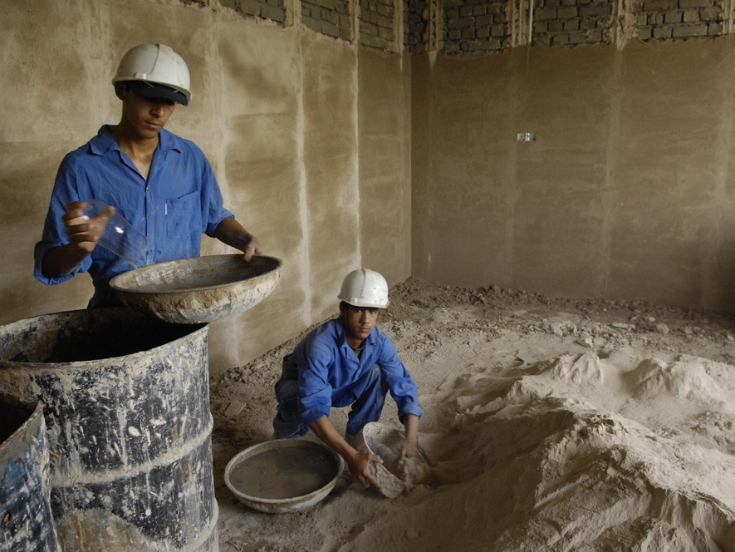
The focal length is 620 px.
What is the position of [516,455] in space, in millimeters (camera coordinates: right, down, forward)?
(666, 802, 2758)

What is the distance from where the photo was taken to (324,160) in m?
5.05

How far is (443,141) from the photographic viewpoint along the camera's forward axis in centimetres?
643

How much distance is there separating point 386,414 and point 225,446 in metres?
0.98

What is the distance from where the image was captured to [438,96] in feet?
20.8

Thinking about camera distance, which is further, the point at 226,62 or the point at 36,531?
the point at 226,62

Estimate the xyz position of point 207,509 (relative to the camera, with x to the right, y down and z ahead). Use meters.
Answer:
(-0.54, 0.79, 2.11)

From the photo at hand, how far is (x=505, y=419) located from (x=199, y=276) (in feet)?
5.73

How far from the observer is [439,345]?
195 inches

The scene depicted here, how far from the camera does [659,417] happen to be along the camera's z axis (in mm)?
3350

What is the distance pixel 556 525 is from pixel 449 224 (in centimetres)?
468

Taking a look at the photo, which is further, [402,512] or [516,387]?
[516,387]

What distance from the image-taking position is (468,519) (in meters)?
2.48

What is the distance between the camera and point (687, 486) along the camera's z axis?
6.98 feet

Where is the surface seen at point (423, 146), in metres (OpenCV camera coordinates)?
(0.59, -1.37, 6.53)

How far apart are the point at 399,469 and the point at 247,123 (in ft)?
8.23

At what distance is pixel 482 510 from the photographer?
97.7 inches

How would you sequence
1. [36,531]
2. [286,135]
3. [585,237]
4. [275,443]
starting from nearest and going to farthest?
[36,531] < [275,443] < [286,135] < [585,237]

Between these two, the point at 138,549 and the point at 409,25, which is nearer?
the point at 138,549

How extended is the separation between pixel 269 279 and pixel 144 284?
488 millimetres

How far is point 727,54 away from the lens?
516cm

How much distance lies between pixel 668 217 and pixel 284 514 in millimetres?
4582

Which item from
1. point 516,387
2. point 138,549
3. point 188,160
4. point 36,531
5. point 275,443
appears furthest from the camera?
point 516,387
